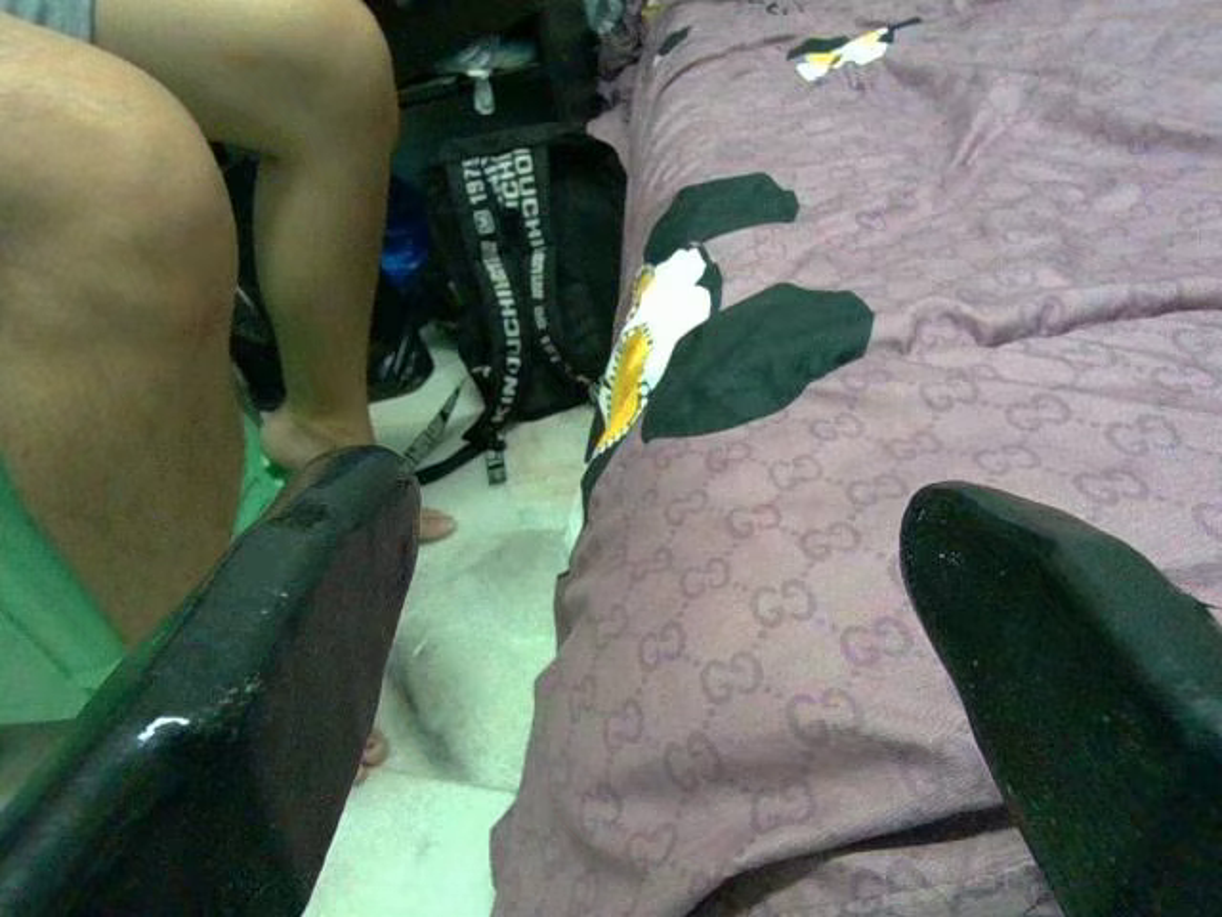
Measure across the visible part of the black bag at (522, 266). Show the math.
Real span: about 36.5 cm
Opposite edges: (518, 418), (527, 128)
Span in pixels = sqrt((527 - 518)^2 + (418 - 128)^2) = 290 px
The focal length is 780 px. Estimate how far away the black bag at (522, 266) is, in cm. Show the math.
Distance from the camera = focal length * real span / span in pixels = 780 * 36.5 / 290 = 98.2 cm
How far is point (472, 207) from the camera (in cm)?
96.6
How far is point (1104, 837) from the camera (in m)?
0.07
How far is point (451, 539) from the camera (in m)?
0.91
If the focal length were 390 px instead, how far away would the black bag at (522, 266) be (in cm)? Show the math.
Distance from the camera = focal length * real span / span in pixels = 390 * 36.5 / 290 = 49.1 cm
